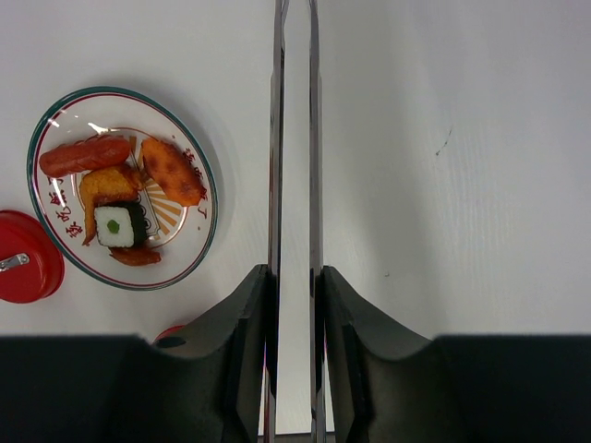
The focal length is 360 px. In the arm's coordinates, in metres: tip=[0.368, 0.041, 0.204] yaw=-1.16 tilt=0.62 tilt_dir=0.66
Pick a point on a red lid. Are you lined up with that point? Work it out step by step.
Red lid: pixel (33, 277)
Where the gripper would land if lowered vertically: (334, 190)
Offset right in the picture: about -0.327 m
Offset up in the picture: about -0.097 m
Picture right, in the arm's axes = (cos(yaw), sin(yaw)) = (cos(-1.16), sin(-1.16)) = (0.399, -0.917)
Picture up, in the arm's axes = (-sin(yaw), cos(yaw)) = (0.917, 0.399)
Move = offset right * picture right + offset up * picture up = -0.327 * (0.399, -0.917) + (-0.097) * (0.917, 0.399) = (-0.219, 0.261) m
Target = tip + move = (0.368, 0.041) + (-0.219, 0.261) = (0.149, 0.302) m
Distance to move = sqrt((-0.219)^2 + 0.261^2) = 0.341 m
Lined up (within 0.02 m)? 0.341 >= 0.02, so no
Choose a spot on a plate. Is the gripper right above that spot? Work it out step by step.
Plate: pixel (181, 231)
Where the gripper would land if lowered vertically: (334, 190)
Offset right in the picture: about -0.153 m
Offset up in the picture: about -0.043 m
Picture right, in the arm's axes = (cos(yaw), sin(yaw)) = (cos(-1.16), sin(-1.16)) = (0.399, -0.917)
Picture up, in the arm's axes = (-sin(yaw), cos(yaw)) = (0.917, 0.399)
Move = offset right * picture right + offset up * picture up = -0.153 * (0.399, -0.917) + (-0.043) * (0.917, 0.399) = (-0.100, 0.123) m
Target = tip + move = (0.368, 0.041) + (-0.100, 0.123) = (0.268, 0.164) m
Distance to move = sqrt((-0.100)^2 + 0.123^2) = 0.159 m
Lined up (within 0.02 m)? 0.159 >= 0.02, so no
